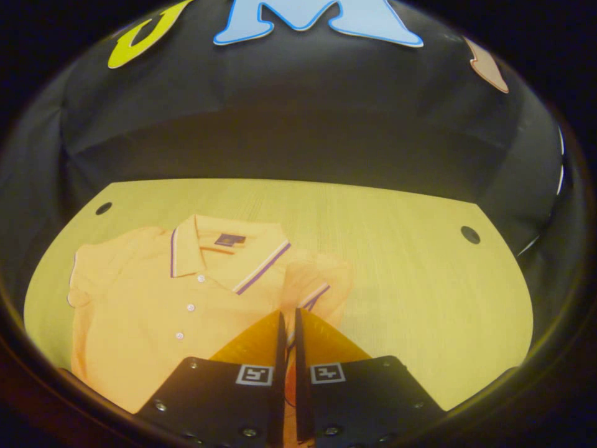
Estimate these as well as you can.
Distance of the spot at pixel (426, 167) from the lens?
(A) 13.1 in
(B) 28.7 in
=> A
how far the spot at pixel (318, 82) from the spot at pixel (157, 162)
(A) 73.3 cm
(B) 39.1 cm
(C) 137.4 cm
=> B
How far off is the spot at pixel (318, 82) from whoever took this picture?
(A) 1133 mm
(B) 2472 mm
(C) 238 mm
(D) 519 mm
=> C
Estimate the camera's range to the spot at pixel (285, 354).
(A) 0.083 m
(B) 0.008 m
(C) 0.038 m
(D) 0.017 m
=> A
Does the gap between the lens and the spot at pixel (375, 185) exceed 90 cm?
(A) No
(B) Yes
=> A
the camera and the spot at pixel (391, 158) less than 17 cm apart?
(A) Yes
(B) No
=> B
